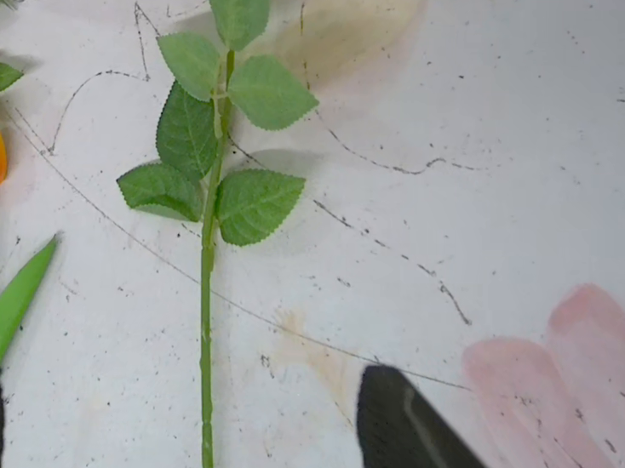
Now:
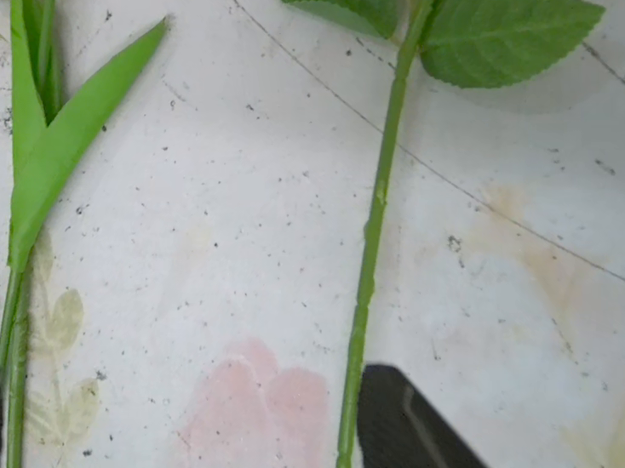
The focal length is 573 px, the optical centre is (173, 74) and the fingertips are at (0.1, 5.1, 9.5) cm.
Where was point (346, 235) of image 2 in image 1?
[195, 372]
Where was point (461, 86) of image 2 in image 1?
[241, 245]
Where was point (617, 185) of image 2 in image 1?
[353, 293]
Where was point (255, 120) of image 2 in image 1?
[124, 297]
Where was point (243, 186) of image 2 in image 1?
[122, 351]
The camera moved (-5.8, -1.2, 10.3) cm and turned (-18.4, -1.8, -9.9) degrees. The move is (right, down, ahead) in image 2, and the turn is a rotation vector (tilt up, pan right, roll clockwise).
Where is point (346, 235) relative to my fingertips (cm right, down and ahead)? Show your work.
Same point in image 1: (195, 372)
Lens distortion: small
Corrected for the turn = (195, 372) rotated by (18.4, 1.8, 9.9) degrees = (179, 167)
Parallax in x = 179 − 346 = -167 px
Pixels from centre = 179 − 173 = 6 px
Depth = (focal length × move right − pixels from centre × move ahead) ÷ parallax = (573 × (-5.8) − 6 × 10.3) ÷ (-167) = (-3323.4 − 61.8) ÷ (-167) = -3385.2 ÷ (-167) = 20.3 cm
Right of the camera ≈ 6.1 cm
Down from the camera ≈ 5.3 cm
From the fingertips = (right, down, depth) − fingertips = (6.1, 5.3, 20.3) − (0.1, 5.1, 9.5) = (6.0, 0.2, 10.8) cm
Between the fingers? no
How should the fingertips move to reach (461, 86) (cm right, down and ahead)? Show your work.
Same point in image 1: (241, 245)
Lens distortion: small
Corrected for the turn = (241, 245) rotated by (18.4, 1.8, 9.9) degrees = (242, 67)
Parallax in x = 242 − 461 = -219 px
Pixels from centre = 242 − 173 = 69 px
Depth = (focal length × move right − pixels from centre × move ahead) ÷ parallax = (573 × (-5.8) − 69 × 10.3) ÷ (-219) = (-3323.4 − 710.7) ÷ (-219) = -4034.1 ÷ (-219) = 18.4 cm
Right of the camera = (x − centre x) × depth ÷ focal length = (461 − 173) × 18.4 ÷ 573 = 9.2 cm
Down from the camera = (y − centre y) × depth ÷ focal length = (86 − 74) × 18.4 ÷ 573 = 0.4 cm
From the fingertips = (right, down, depth) − fingertips = (9.2, 0.4, 18.4) − (0.1, 5.1, 9.5) = (9.1, -4.7, 8.9) cm
Between the fingers? no
